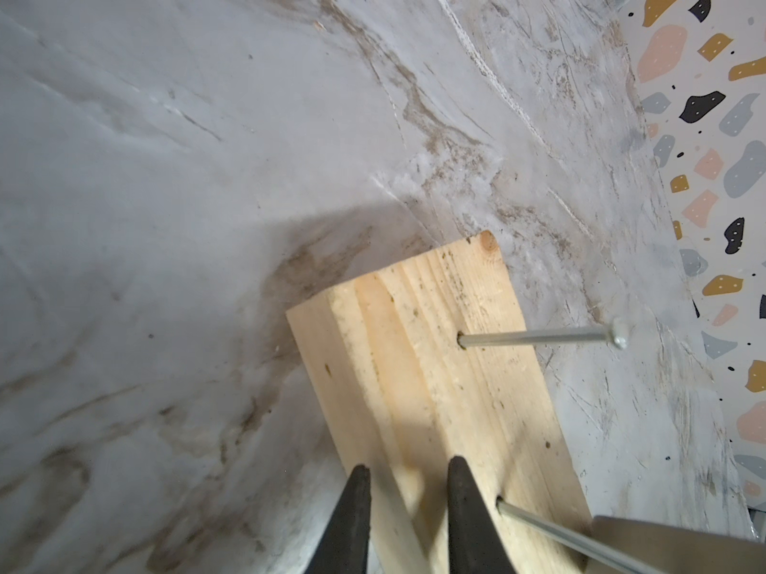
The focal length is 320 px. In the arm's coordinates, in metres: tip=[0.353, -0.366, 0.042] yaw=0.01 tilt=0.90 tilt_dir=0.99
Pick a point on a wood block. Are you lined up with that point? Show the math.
Wood block: at (422, 401)
Going straight down, the gripper lands at: (396, 481)
Gap right in the picture: about 0.002 m
Gap up in the picture: about 0.022 m
Picture right, in the arm's axes = (cos(yaw), sin(yaw)) = (cos(0.01), sin(0.01)) = (1.000, 0.010)
Picture up, in the arm's axes = (-sin(yaw), cos(yaw)) = (-0.010, 1.000)
Move = gap right * picture right + gap up * picture up = 0.002 * (1.000, 0.010) + 0.022 * (-0.010, 1.000) = (0.002, 0.022) m
Goal = tip + move = (0.353, -0.366) + (0.002, 0.022) = (0.355, -0.344) m
Length of the move = sqrt(0.002^2 + 0.022^2) = 0.022 m
Lined up (within 0.02 m)? 0.022 >= 0.02, so no
